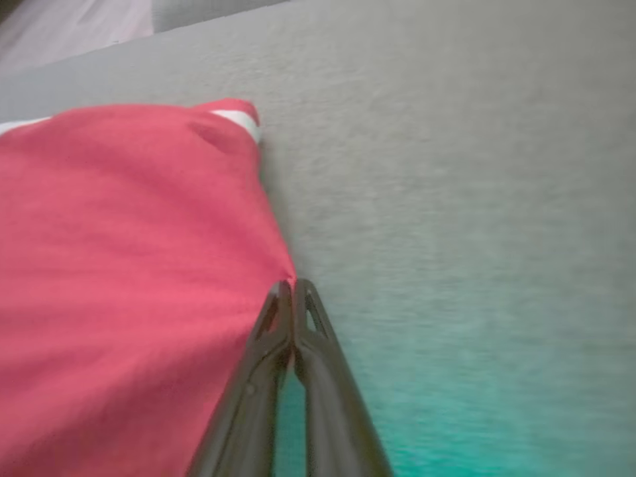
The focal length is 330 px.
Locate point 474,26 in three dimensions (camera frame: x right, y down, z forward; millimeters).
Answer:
(84, -115, 189)

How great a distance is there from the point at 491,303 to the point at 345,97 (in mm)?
122

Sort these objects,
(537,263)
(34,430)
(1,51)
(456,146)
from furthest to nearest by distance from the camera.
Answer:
(1,51) > (456,146) > (537,263) > (34,430)

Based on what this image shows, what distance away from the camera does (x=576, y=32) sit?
17.1 centimetres

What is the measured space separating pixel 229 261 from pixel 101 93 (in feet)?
0.716

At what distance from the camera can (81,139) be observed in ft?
0.413

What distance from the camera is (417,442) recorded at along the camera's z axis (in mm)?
92

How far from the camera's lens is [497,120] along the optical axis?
0.148 m

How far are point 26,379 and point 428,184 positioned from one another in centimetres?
15.8

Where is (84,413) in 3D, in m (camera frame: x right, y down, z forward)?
(-0.066, 0.049, 0.081)

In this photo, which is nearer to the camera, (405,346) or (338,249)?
(405,346)

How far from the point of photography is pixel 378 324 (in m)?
0.111

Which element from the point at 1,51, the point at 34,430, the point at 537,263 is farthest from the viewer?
the point at 1,51

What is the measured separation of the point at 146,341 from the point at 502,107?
0.554ft

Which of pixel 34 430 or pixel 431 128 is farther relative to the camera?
pixel 431 128

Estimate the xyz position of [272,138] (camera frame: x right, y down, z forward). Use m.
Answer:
(-0.023, -0.051, 0.168)

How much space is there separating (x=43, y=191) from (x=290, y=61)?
15.4 centimetres

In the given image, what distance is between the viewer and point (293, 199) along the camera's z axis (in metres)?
0.145

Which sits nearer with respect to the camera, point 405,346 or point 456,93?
point 405,346

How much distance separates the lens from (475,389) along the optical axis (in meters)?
0.097

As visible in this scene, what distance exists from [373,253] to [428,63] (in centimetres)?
11.4

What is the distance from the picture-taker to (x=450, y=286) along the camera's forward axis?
0.113m

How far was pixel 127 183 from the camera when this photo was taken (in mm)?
124
